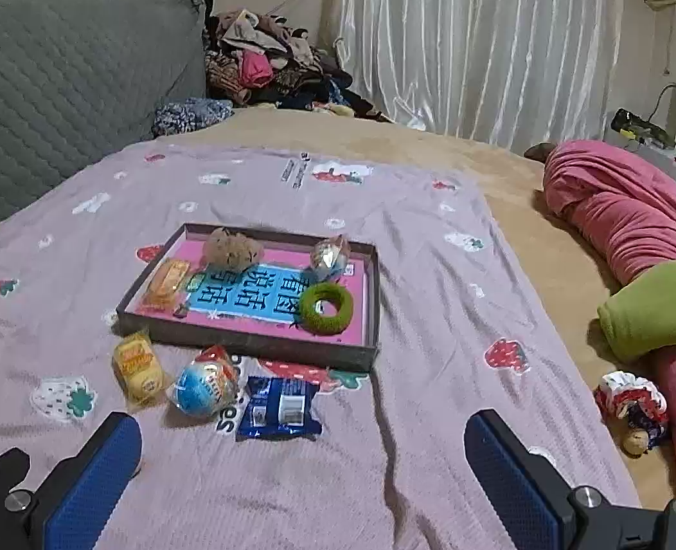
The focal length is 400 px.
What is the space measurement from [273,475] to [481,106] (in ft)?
9.227

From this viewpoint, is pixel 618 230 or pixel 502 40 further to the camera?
pixel 502 40

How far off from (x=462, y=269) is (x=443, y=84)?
89.05 inches

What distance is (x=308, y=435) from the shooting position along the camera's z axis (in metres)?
0.331

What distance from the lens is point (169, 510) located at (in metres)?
0.243

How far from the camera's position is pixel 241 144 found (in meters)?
1.128

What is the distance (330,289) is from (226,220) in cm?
25.9

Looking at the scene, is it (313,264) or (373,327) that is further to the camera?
(313,264)

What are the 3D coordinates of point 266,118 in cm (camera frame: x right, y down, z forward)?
(-28.5, -65.2, 152.7)

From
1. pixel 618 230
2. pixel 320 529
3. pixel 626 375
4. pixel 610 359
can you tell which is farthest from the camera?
pixel 618 230

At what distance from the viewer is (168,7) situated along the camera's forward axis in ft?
4.260

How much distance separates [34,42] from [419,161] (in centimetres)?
116.8

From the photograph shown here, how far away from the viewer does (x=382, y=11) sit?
2174 mm

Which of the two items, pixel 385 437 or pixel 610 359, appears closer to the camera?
pixel 385 437

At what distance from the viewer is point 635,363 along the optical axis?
46.8cm

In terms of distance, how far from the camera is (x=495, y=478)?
0.091 m

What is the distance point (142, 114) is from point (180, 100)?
303 mm

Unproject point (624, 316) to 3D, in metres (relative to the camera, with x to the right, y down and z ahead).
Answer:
(0.432, 0.053, 0.475)

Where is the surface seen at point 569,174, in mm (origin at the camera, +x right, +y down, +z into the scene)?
(577, -255, 841)

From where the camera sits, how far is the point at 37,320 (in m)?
0.397

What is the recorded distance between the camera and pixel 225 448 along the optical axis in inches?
12.05

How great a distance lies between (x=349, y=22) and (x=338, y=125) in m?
1.308

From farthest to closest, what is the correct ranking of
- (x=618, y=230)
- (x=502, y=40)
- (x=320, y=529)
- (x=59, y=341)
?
1. (x=502, y=40)
2. (x=618, y=230)
3. (x=59, y=341)
4. (x=320, y=529)
